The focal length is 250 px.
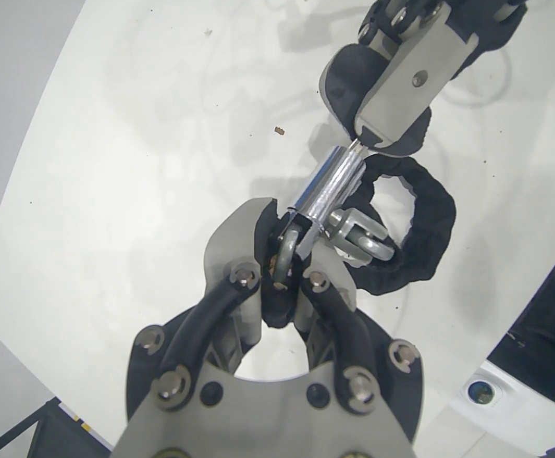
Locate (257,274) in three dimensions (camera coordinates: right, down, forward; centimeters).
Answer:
(-0.7, 1.5, 8.2)

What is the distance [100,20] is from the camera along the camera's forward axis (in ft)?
0.897

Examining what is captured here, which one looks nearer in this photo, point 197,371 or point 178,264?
point 197,371

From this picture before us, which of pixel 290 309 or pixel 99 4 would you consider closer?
pixel 290 309

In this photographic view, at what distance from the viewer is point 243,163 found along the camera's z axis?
10.36 inches

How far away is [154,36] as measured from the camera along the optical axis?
0.266 m

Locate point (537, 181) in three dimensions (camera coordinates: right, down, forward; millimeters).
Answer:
(237, -43, 219)

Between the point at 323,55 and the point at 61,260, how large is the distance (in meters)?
0.409

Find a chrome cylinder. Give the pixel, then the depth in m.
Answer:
(330, 185), 0.102 m

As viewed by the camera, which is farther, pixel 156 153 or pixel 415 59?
pixel 156 153

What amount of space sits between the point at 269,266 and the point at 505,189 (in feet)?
0.826

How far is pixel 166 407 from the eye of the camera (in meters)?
0.056

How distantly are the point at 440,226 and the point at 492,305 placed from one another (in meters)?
0.094

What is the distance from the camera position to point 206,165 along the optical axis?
270 mm

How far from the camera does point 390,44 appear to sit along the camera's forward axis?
10.5 cm

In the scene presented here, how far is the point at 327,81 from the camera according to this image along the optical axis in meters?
0.105

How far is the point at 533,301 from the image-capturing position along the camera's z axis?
48.4cm

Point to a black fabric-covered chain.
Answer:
(426,232)

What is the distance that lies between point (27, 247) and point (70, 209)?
10.0 cm
